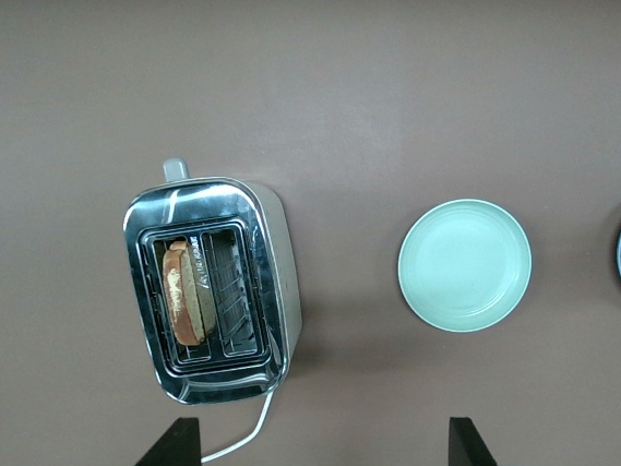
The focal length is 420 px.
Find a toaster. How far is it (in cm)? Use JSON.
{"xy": [229, 220], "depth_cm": 44.1}
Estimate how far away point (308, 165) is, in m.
0.613
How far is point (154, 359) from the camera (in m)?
0.465
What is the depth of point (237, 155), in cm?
60.8
